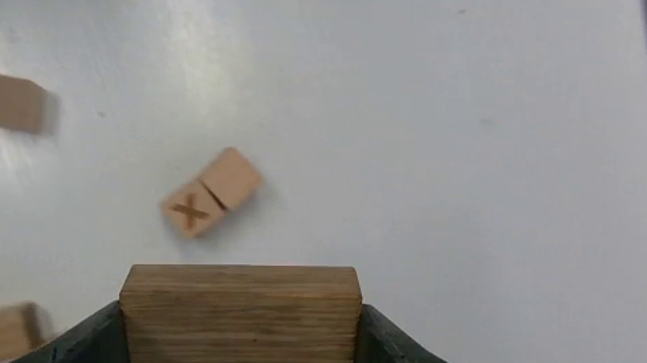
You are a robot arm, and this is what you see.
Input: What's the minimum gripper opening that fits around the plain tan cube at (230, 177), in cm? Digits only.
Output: 3.1
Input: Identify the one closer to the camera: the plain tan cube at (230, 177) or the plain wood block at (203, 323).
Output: plain wood block
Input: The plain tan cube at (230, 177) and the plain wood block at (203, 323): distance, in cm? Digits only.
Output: 21.3
